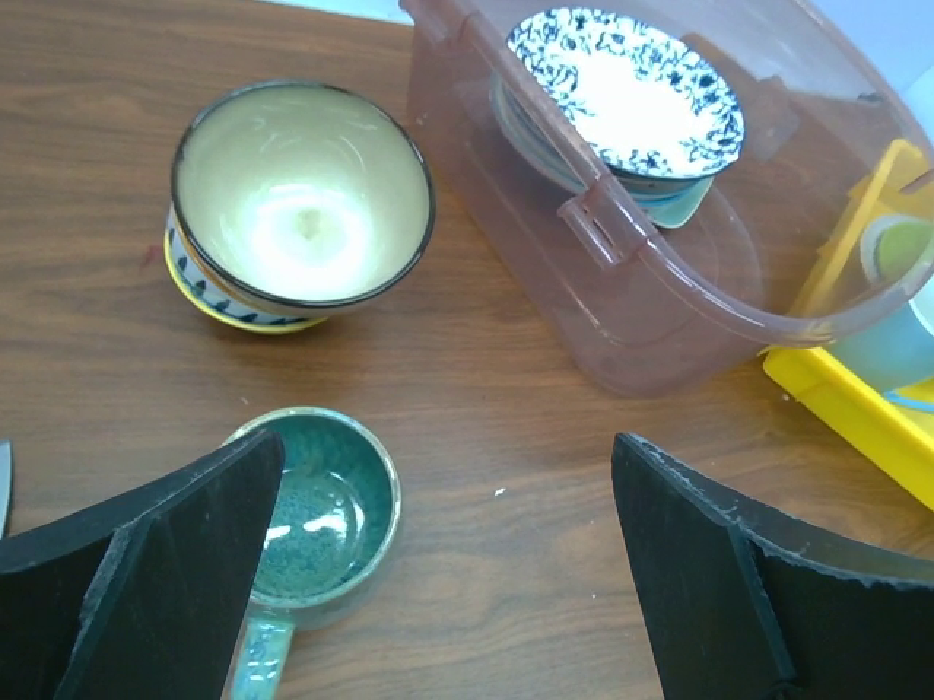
Give me the position of the teal mug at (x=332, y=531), taking the gripper's closed fingertip point as the reference, in metres along the camera axes (x right, y up, z backward).
(-0.075, -0.077, -0.178)

